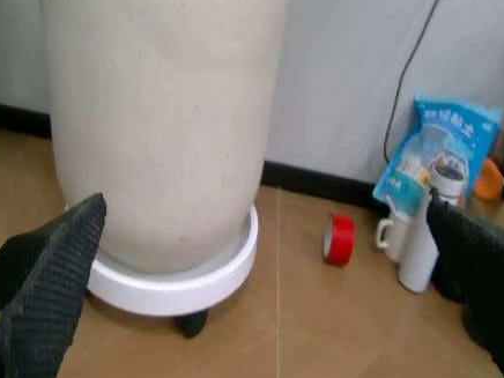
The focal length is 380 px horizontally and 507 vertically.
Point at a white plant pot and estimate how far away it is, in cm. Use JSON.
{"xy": [163, 12], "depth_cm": 45.8}
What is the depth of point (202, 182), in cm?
56.9
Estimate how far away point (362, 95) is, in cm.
101.6
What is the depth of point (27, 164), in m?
1.046
